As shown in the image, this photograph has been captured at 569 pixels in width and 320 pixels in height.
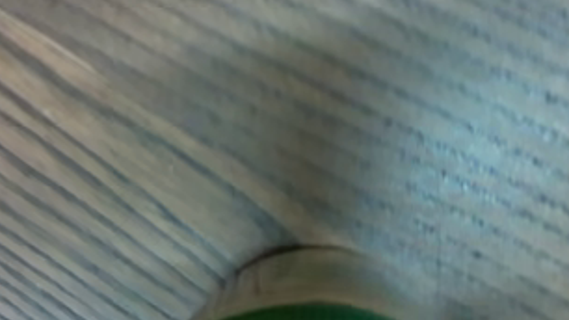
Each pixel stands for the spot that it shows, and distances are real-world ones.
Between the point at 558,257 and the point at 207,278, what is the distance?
8.9 centimetres

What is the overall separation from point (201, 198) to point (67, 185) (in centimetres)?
3.3

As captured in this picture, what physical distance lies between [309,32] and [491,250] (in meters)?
0.071

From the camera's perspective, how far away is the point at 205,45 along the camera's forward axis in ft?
0.503

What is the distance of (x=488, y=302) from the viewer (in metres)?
0.147

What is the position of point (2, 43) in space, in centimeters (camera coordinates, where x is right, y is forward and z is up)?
(-6.8, 15.8, 2.8)

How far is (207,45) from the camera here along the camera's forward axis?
0.503 feet

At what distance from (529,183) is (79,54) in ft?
0.379

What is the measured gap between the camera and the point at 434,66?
5.85 inches

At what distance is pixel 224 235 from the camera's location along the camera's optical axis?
153 millimetres

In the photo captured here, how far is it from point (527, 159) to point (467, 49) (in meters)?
0.031

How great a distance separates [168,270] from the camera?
0.154 metres

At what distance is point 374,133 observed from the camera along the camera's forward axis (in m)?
0.150

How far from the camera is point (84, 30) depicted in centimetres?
15.6

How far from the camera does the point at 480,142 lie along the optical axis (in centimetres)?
14.7

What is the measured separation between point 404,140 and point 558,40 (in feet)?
0.149

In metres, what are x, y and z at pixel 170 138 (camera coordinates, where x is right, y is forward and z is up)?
(-0.028, 0.154, 0.005)

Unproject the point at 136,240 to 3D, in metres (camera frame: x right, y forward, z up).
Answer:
(-0.037, 0.154, -0.021)
